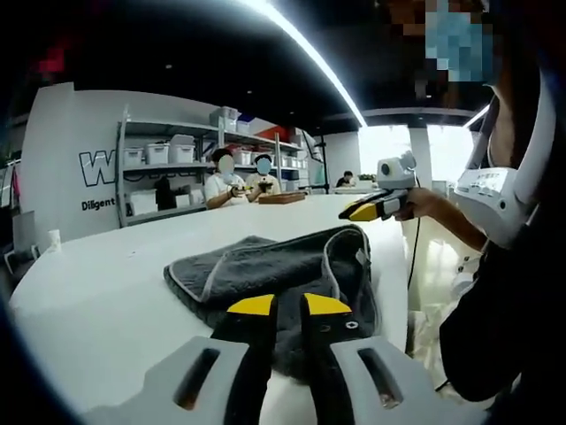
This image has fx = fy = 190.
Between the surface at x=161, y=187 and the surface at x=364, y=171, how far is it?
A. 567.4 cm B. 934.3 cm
A.
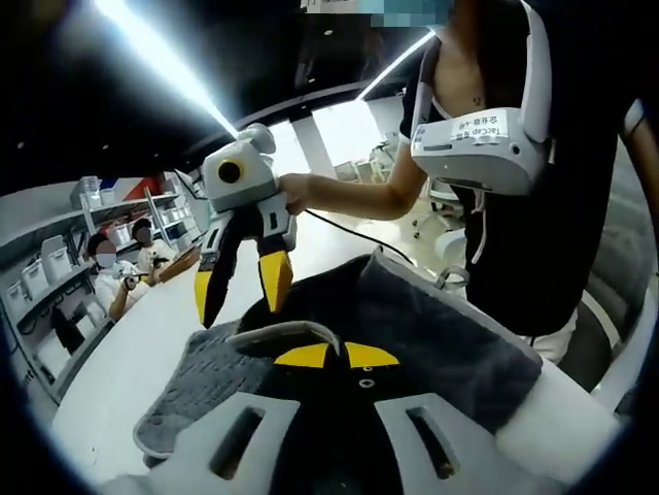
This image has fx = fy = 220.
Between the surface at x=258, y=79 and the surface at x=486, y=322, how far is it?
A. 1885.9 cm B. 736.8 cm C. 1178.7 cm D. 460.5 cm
D.
